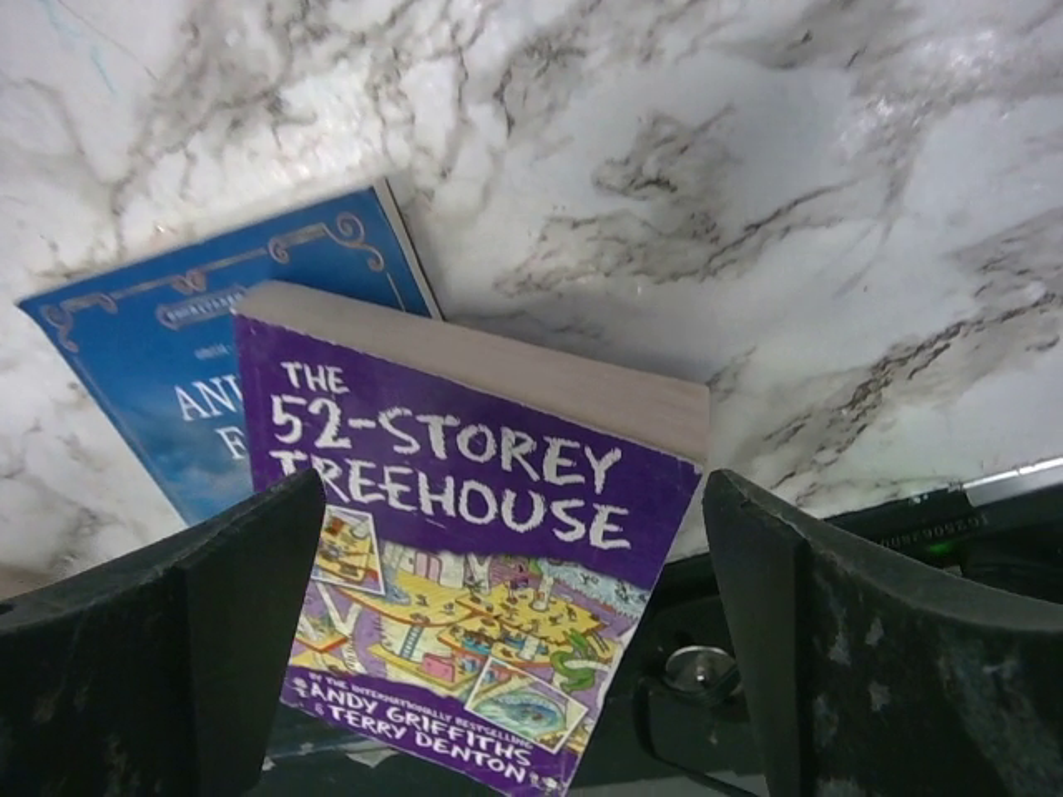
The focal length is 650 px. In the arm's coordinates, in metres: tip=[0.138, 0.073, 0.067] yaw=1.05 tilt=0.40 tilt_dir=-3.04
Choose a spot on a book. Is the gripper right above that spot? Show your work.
Book: at (510, 482)
Where the gripper would land: (534, 435)
Gap right in the image ≈ -0.008 m
Gap up in the image ≈ -0.018 m
Image right, in the arm's axes = (cos(yaw), sin(yaw)) = (cos(1.05), sin(1.05)) = (0.498, 0.867)
Image up, in the arm's axes = (-sin(yaw), cos(yaw)) = (-0.867, 0.498)
Move = gap right * image right + gap up * image up = -0.008 * (0.498, 0.867) + (-0.018) * (-0.867, 0.498) = (0.012, -0.016) m
Goal = tip + move = (0.138, 0.073) + (0.012, -0.016) = (0.150, 0.057) m
Distance to move = sqrt(0.012^2 + (-0.016)^2) = 0.02000 m
Lined up (within 0.02 m)? 0.02000 >= 0.02, so no
